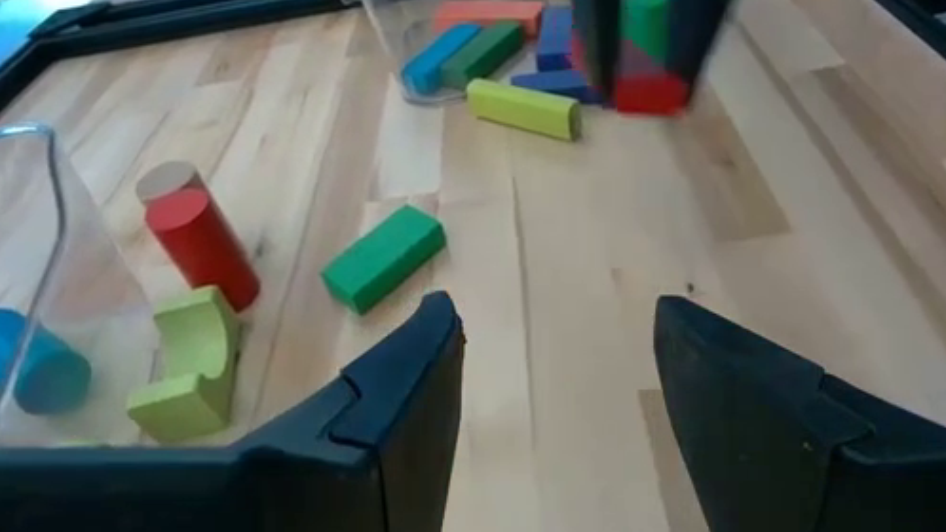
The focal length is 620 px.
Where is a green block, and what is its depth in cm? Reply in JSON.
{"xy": [378, 261], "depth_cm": 30.3}
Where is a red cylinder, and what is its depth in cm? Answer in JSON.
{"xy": [185, 221], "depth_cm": 27.8}
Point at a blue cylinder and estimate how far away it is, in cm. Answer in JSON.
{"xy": [54, 373], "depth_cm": 27.0}
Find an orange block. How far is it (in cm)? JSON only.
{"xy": [481, 12], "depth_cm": 48.4}
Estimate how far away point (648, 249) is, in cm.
30.0
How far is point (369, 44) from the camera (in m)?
0.518
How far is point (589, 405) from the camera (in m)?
0.245
